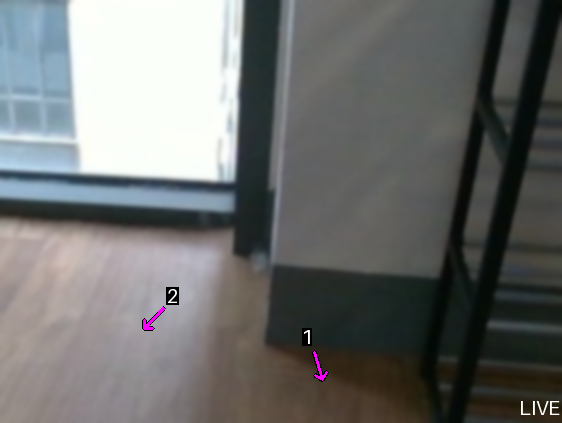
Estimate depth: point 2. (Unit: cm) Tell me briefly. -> Somewhere near 108.1 cm.
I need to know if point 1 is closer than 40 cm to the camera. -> no
